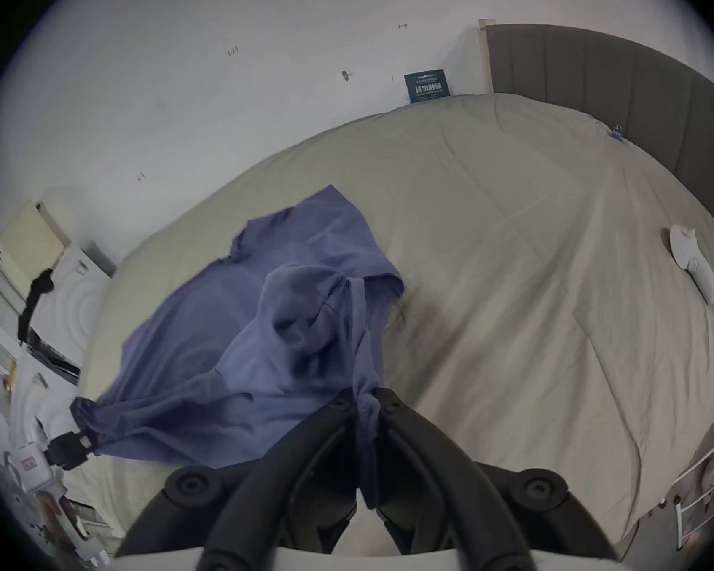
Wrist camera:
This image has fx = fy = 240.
(1) Okay, the spot at pixel (234, 202) versus the spot at pixel (407, 246): which one's closer to the camera?
Solution: the spot at pixel (407, 246)
(2) Okay, the spot at pixel (376, 462) versus the spot at pixel (519, 466): which one's closer to the camera?
Solution: the spot at pixel (376, 462)
(3) Okay, the spot at pixel (518, 367) versus the spot at pixel (182, 424): which one's closer to the camera?
Solution: the spot at pixel (518, 367)
